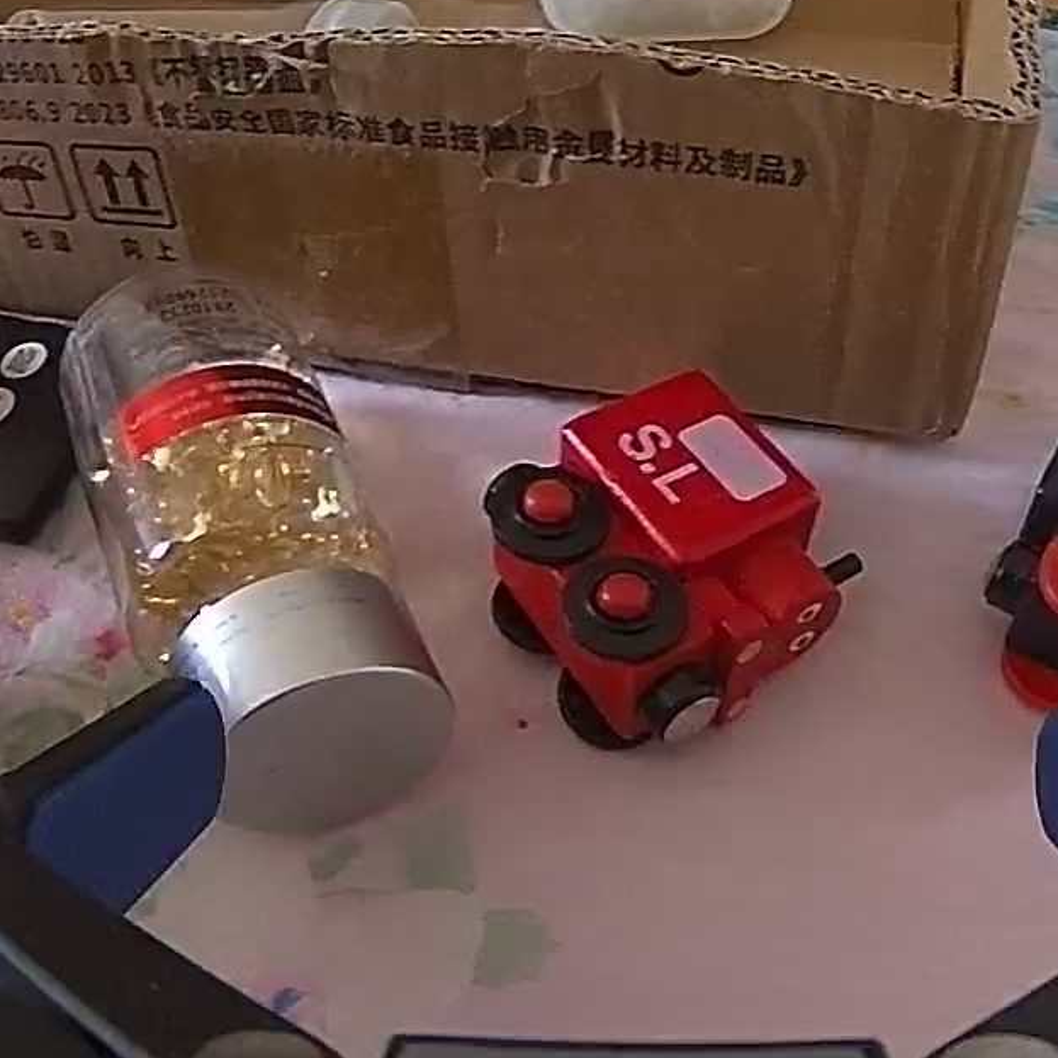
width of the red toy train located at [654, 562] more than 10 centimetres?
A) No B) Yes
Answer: A
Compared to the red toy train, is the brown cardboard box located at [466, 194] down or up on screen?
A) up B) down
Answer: A
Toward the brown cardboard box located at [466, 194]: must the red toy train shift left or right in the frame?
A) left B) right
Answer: A
